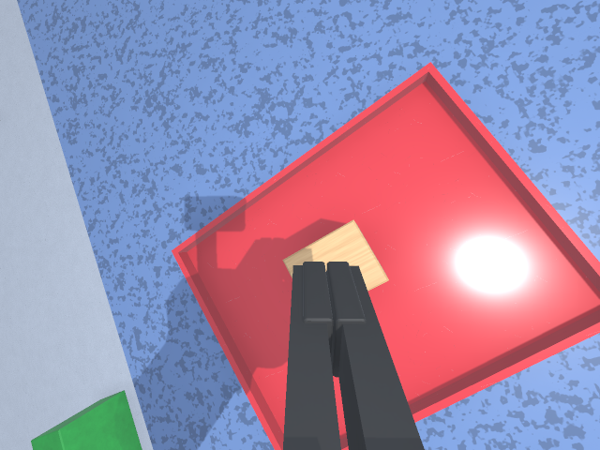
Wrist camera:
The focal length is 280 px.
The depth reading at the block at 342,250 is 17.3 centimeters.
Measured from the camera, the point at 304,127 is 25.7 centimeters away.
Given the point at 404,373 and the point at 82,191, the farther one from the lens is the point at 82,191.
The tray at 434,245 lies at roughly 22.1 centimeters from the camera.
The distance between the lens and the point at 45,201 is 151.8 centimeters.
